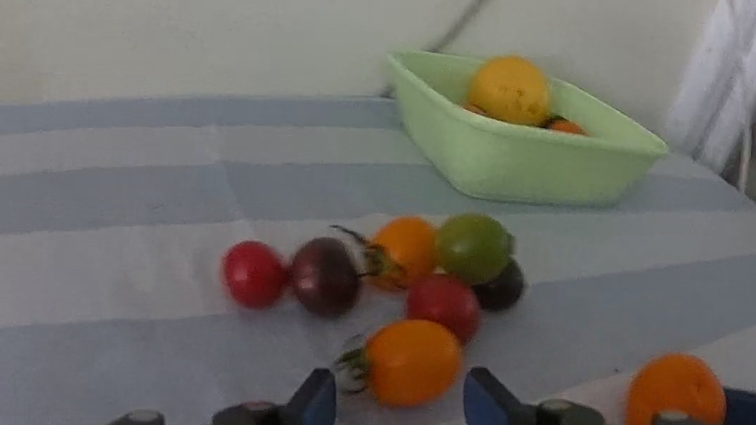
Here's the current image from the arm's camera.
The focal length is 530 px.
Dragging both straight at the camera, does the orange tomato located at column 413, row 362 reach it before the yellow fruit located at column 509, row 88?
Yes
To bring the green basin located at column 526, row 165 to the middle of the view, should the viewport pan left or right?
Right
If an object sitting exactly at the photo's centre swapped places with the yellow fruit located at column 509, row 88, which way would that object move, left or right?
Right
